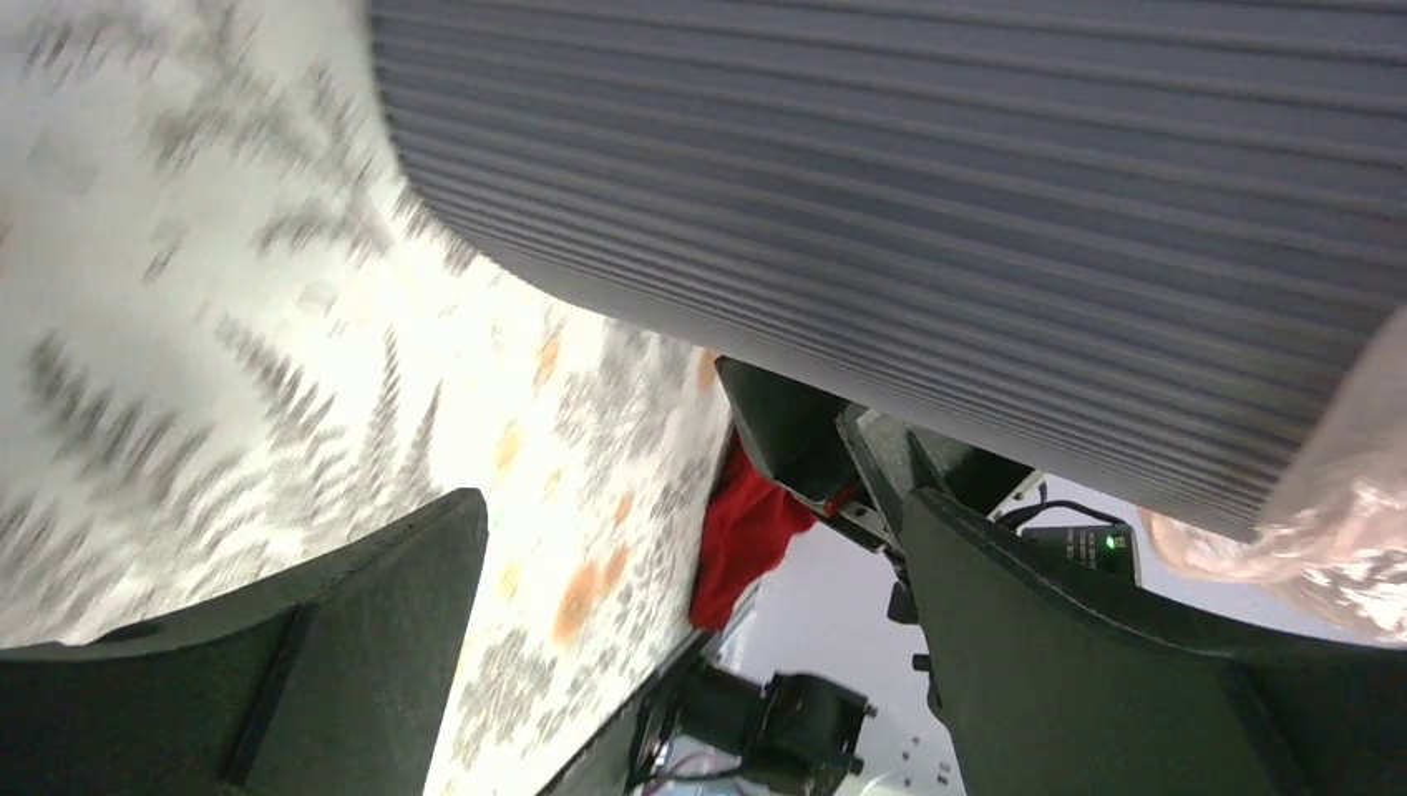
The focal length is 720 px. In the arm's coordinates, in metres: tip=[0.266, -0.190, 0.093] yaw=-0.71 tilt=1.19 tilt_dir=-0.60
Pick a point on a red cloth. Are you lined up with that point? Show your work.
Red cloth: pixel (754, 518)
Where the gripper would land if lowered vertically: (365, 387)
Offset right in the picture: about 0.236 m
Offset up in the picture: about -0.325 m
Picture right, in the arm's axes = (cos(yaw), sin(yaw)) = (cos(-0.71), sin(-0.71)) = (0.758, -0.652)
Picture up, in the arm's axes = (-sin(yaw), cos(yaw)) = (0.652, 0.758)
Move = offset right * picture right + offset up * picture up = 0.236 * (0.758, -0.652) + (-0.325) * (0.652, 0.758) = (-0.033, -0.400) m
Goal = tip + move = (0.266, -0.190) + (-0.033, -0.400) = (0.233, -0.590) m
Length of the move = sqrt((-0.033)^2 + (-0.400)^2) = 0.401 m
Lined up (within 0.02 m)? 0.401 >= 0.02, so no
